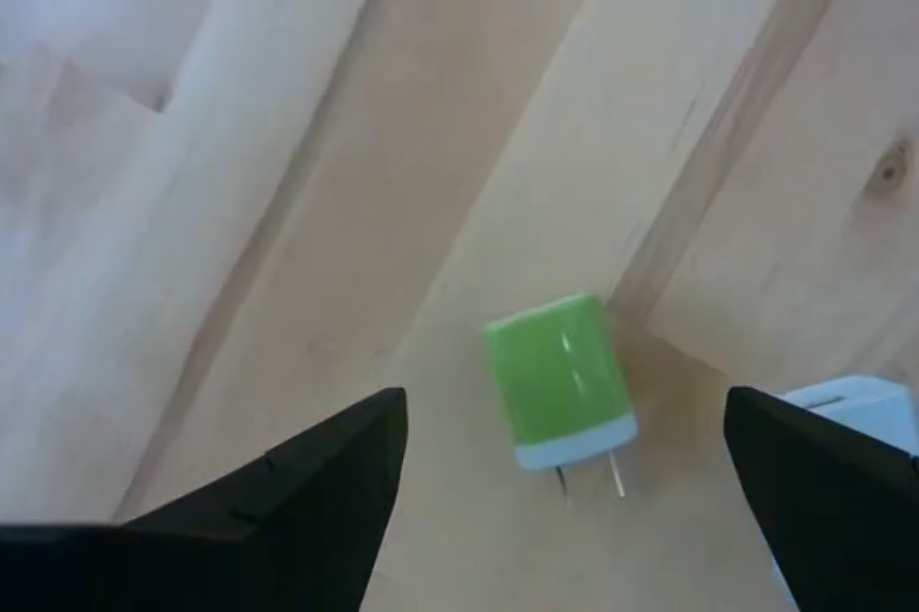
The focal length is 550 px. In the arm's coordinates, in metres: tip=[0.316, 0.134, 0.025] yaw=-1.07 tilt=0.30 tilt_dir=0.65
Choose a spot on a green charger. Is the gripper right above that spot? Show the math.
Green charger: pixel (559, 383)
Spot straight below the gripper: (567, 394)
Offset right in the picture ≈ -0.002 m
Offset up in the picture ≈ 0.002 m
Picture right, in the arm's axes = (cos(yaw), sin(yaw)) = (cos(-1.07), sin(-1.07)) = (0.480, -0.877)
Picture up, in the arm's axes = (-sin(yaw), cos(yaw)) = (0.877, 0.480)
Move = offset right × picture right + offset up × picture up = -0.002 × (0.480, -0.877) + 0.002 × (0.877, 0.480) = (0.001, 0.003) m
New position = tip + move = (0.316, 0.134) + (0.001, 0.003) = (0.317, 0.137) m
Distance to move = √(0.001² + 0.003²) = 0.003 m
Lined up (within 0.02 m)? 0.003 < 0.02, so yes
